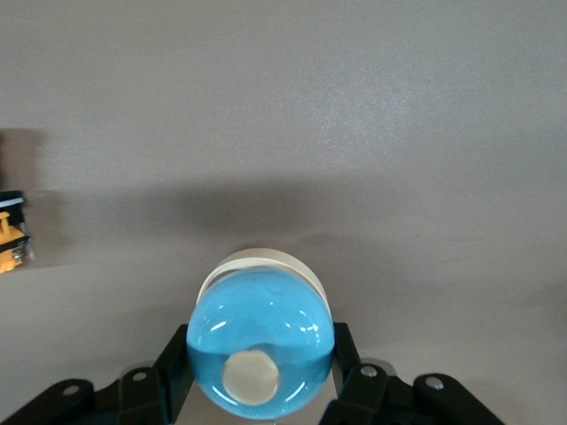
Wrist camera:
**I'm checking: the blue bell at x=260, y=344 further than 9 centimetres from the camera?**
Yes

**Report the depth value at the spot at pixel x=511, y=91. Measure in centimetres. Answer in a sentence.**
Along the camera's viewing axis, the spot at pixel x=511, y=91 is 17.0 centimetres out.

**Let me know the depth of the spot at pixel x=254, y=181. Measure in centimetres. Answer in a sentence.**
The distance between the lens and the spot at pixel x=254, y=181 is 18.4 centimetres.

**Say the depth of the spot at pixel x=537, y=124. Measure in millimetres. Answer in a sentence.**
From where the picture was taken, the spot at pixel x=537, y=124 is about 172 millimetres away.

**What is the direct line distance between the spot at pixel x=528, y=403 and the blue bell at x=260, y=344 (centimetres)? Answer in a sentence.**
The direct distance between the spot at pixel x=528, y=403 and the blue bell at x=260, y=344 works out to 18.1 centimetres.

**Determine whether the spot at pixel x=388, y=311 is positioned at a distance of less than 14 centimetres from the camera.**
No

